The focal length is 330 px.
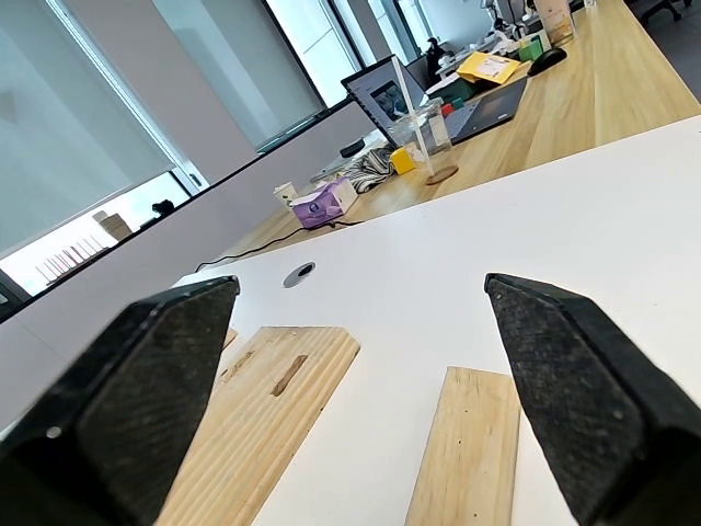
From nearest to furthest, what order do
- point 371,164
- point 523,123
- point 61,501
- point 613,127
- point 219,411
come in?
point 61,501 → point 219,411 → point 613,127 → point 523,123 → point 371,164

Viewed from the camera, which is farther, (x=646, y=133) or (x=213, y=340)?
(x=646, y=133)

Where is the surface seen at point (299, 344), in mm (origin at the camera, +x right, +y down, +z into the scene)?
(-53, 65, 306)

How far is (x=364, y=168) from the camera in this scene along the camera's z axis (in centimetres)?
89.3

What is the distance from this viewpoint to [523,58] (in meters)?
1.065

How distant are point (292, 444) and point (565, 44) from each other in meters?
1.253

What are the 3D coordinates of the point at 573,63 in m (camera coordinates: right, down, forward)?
(0.490, -0.479, 0.751)

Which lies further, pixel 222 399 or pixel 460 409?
pixel 222 399

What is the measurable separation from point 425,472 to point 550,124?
572 millimetres

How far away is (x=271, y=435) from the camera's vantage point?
232 millimetres

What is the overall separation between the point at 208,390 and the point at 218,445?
19.8cm

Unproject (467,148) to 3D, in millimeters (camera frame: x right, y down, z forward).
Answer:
(218, -250, 663)

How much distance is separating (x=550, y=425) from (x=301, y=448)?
0.666 feet

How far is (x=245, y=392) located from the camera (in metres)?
0.281

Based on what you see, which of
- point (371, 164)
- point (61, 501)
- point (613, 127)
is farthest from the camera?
point (371, 164)

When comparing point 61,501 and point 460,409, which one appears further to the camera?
point 460,409

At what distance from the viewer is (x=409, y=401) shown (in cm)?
21.7

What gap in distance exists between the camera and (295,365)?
0.281m

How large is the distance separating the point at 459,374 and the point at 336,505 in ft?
0.329

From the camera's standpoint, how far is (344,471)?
0.659 feet

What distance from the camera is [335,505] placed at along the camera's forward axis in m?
0.185

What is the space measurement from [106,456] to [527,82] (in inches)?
40.79

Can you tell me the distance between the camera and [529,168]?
44.2 cm
